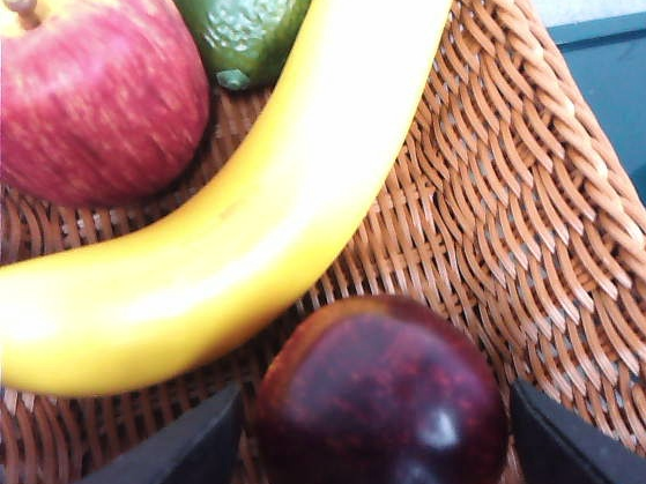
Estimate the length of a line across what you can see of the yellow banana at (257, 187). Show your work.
Physical size: about 14.4 cm
Edge pixels: (25, 389), (444, 26)
Size in pixels = sqrt((444 - 25)^2 + (389 - 26)^2) = 554 px
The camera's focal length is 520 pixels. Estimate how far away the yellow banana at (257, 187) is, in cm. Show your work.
Depth = focal length * physical size / size in pixels = 520 * 14.4 / 554 = 13.5 cm
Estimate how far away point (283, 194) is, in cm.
13.5
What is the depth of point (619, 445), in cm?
9.0
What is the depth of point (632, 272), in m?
0.138
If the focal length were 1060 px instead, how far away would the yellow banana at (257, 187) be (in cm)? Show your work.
Depth = focal length * physical size / size in pixels = 1060 * 14.4 / 554 = 27.6 cm
